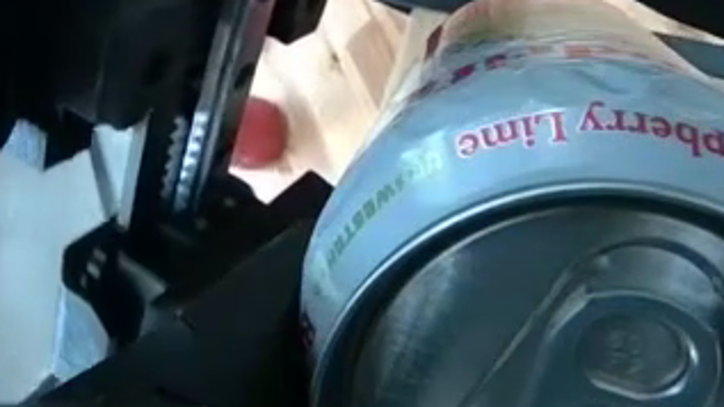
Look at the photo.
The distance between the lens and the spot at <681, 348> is 7.5 cm.
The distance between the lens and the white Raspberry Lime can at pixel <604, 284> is 7.2 cm.
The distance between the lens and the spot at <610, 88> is 7.6 cm.
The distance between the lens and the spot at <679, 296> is 7.2 cm.
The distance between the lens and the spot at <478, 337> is 7.7 cm.
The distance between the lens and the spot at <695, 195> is 6.7 cm.
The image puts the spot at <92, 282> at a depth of 16.7 cm.
